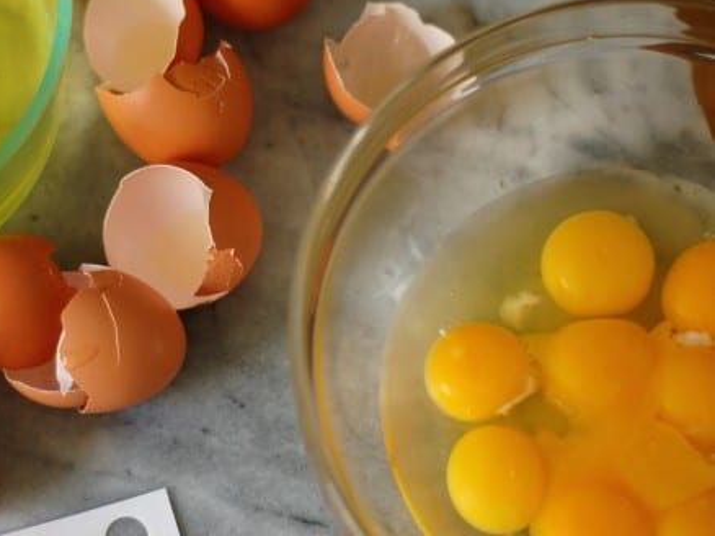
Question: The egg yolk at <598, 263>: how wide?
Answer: 3.3 centimeters

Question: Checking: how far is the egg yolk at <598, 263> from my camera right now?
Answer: 60.1 centimeters

